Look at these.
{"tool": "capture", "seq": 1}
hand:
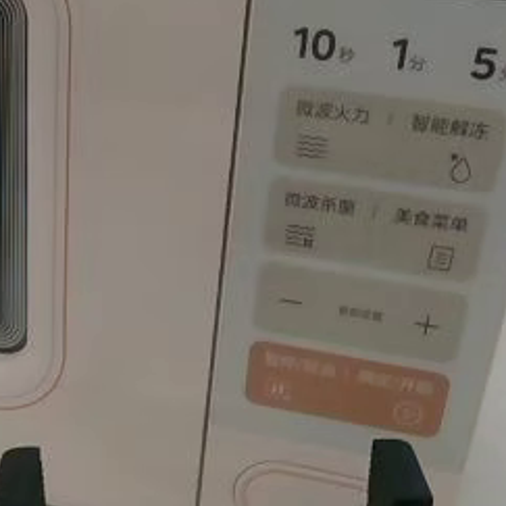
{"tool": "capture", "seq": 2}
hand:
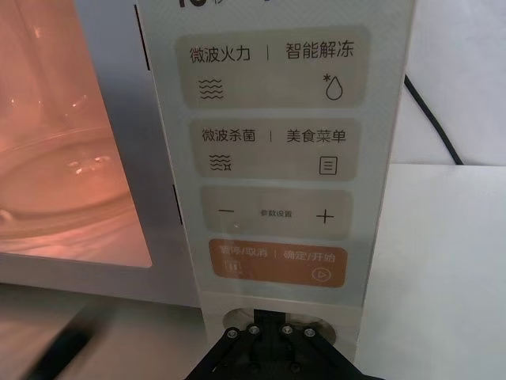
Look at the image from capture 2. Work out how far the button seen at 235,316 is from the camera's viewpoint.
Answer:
The button seen at 235,316 appears at a camera distance of 14.9 centimetres.
